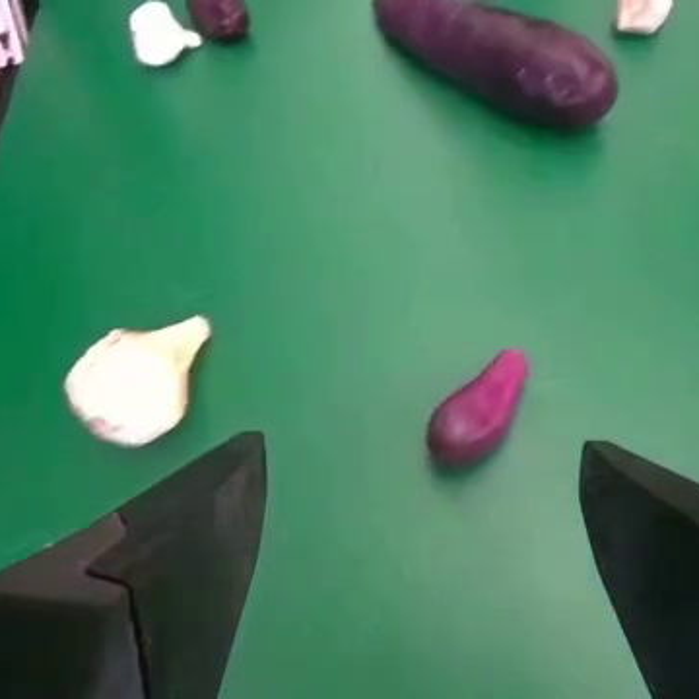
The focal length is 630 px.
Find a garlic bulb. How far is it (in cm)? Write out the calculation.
Position in the image: (125, 385)
Opposite edges: (133, 333), (151, 440)
Size in the image = √((151 - 133)² + (440 - 333)²) = 109 px
Real size ≈ 4.3 cm
Distance from the camera = focal length · real size / size in the image = 630 · 4.3 / 109 = 24.9 cm
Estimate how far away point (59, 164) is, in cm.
36.1
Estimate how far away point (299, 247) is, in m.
0.305
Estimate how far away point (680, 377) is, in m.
0.247
